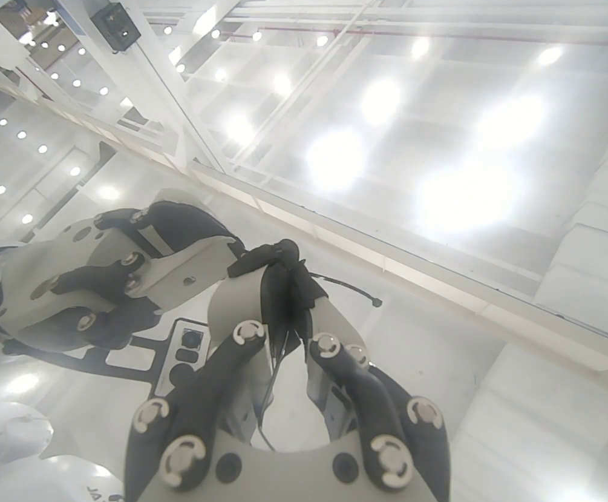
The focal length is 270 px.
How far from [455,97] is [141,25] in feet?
17.123

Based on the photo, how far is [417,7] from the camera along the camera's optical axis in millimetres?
4695

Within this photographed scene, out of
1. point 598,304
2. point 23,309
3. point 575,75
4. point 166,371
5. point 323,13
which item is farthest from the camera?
point 323,13

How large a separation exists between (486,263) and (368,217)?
156.7 cm

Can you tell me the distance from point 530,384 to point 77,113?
886.1cm

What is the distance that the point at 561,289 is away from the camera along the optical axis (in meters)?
2.977

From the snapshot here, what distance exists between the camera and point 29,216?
16.682 ft

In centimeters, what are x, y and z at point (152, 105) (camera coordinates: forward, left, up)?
(551.9, 302.2, 282.9)

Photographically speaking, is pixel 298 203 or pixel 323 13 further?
pixel 323 13

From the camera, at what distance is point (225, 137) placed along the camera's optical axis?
5.689 m

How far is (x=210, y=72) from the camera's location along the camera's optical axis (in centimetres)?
602.7

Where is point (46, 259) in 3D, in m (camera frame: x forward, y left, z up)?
(0.137, 0.136, -0.005)

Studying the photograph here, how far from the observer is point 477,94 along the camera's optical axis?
3922 mm

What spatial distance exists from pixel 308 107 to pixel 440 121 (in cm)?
214.2

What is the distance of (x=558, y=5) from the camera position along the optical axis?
392.7 centimetres

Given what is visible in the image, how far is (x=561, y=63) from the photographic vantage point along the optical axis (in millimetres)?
3707

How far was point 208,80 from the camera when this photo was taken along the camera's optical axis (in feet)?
19.622

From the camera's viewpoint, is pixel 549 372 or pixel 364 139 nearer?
pixel 549 372

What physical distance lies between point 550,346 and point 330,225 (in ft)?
9.562

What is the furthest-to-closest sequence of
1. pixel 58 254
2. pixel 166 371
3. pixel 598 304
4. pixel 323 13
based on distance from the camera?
pixel 323 13
pixel 598 304
pixel 166 371
pixel 58 254

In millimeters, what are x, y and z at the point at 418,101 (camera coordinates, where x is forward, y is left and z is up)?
(4168, -1627, 2108)

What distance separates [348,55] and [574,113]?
10.748 ft
